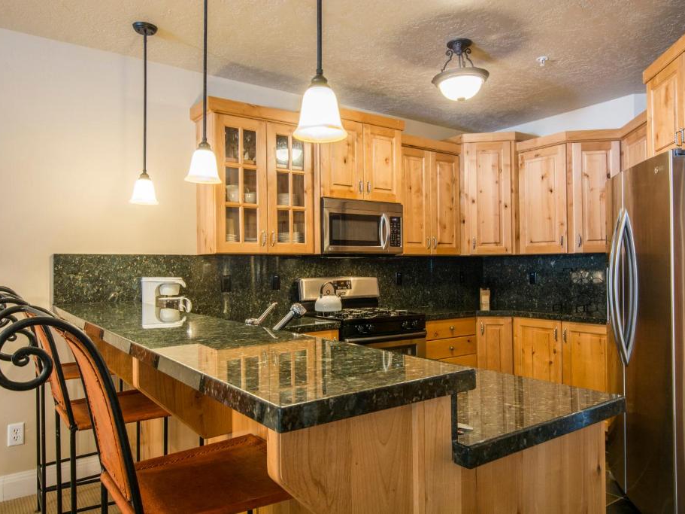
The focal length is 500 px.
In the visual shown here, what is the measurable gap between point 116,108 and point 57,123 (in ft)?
1.12

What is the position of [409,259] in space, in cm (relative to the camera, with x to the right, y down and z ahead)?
(59, 2, 441)

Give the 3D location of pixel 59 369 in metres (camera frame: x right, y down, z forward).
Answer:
(-0.77, 0.30, 1.37)

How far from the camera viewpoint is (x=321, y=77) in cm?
152

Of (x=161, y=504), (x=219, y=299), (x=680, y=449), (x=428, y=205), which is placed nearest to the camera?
(x=161, y=504)

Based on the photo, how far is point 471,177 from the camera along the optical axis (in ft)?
14.0

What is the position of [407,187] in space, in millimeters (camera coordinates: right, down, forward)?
(520, -562, 4002)

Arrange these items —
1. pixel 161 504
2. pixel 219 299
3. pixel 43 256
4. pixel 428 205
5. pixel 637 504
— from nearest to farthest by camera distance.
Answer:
pixel 161 504 → pixel 637 504 → pixel 43 256 → pixel 219 299 → pixel 428 205

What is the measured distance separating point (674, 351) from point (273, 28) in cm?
249

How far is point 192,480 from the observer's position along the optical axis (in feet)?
3.74

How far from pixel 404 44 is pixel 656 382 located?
7.20 ft

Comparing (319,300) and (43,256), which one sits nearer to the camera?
(43,256)

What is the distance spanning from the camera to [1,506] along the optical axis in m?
2.67

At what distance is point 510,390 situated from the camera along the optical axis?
144 centimetres

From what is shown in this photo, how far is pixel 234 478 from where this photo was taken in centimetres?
114

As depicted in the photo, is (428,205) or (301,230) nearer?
(301,230)

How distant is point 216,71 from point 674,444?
3257mm

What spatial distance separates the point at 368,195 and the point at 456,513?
9.35ft

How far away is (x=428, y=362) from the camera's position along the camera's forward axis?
3.51 ft

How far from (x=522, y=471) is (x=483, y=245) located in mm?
3199

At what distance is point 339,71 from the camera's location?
3.30 meters

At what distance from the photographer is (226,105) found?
312cm
